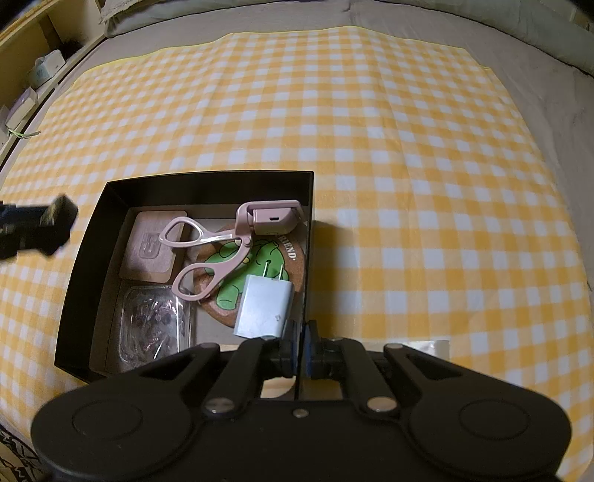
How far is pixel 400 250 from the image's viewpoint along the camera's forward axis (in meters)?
0.24

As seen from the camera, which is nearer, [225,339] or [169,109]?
[225,339]

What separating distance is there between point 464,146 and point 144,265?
15.21 inches

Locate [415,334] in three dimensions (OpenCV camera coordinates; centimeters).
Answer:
(9.2, 6.4, 20.8)

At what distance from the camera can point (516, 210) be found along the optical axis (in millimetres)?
245

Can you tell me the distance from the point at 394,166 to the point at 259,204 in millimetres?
158

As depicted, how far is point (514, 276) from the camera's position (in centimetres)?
21.8

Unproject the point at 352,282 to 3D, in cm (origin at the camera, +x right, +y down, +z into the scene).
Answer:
(4.1, 2.2, 22.9)

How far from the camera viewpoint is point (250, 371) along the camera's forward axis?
0.233 feet

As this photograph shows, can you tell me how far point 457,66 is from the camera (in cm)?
36.7

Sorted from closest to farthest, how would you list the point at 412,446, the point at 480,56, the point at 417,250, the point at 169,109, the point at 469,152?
the point at 412,446 → the point at 417,250 → the point at 469,152 → the point at 169,109 → the point at 480,56

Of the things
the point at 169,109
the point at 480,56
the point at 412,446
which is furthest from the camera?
the point at 480,56

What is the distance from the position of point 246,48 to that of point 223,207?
0.38 meters

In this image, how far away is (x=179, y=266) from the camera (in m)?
0.24

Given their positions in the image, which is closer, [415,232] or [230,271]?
[230,271]

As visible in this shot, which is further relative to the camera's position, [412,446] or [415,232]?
[415,232]

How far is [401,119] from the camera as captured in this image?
305 mm

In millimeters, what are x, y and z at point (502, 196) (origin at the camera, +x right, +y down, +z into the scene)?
(230, -70, 254)

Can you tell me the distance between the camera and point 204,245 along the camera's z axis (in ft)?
0.79

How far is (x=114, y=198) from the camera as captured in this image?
0.724 ft

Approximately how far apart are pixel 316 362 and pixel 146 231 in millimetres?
229

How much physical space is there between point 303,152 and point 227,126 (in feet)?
0.37

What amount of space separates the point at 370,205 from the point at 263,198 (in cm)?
10.3
